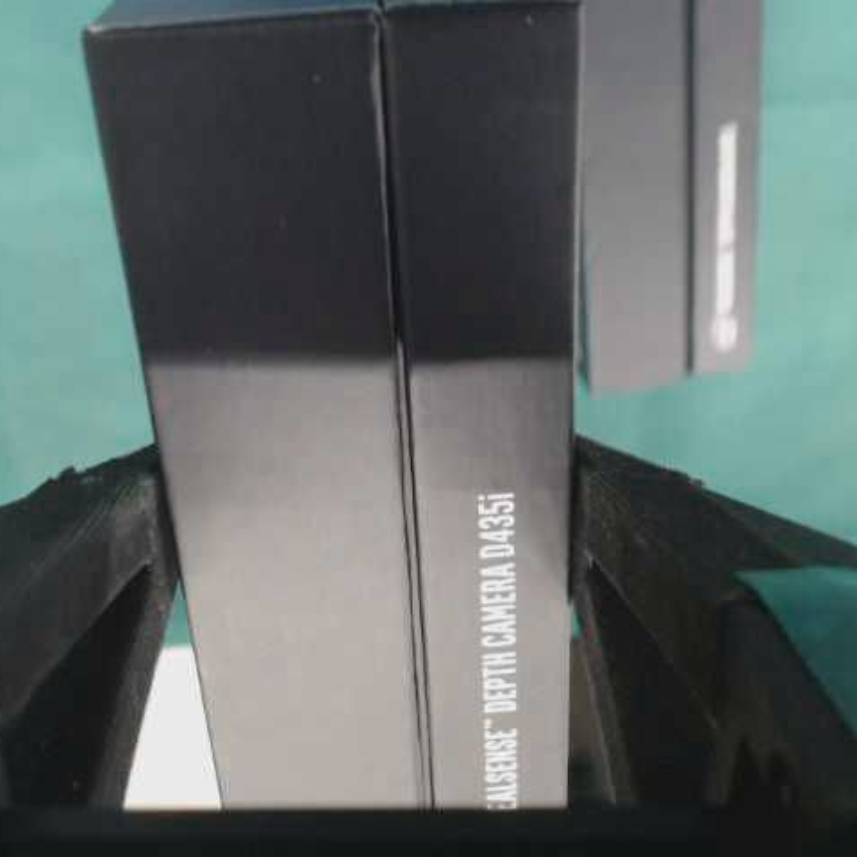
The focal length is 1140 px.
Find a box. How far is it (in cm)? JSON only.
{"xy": [482, 75], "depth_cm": 12.1}
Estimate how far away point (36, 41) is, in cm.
37.4
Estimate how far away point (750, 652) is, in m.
0.097
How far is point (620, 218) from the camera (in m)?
0.343
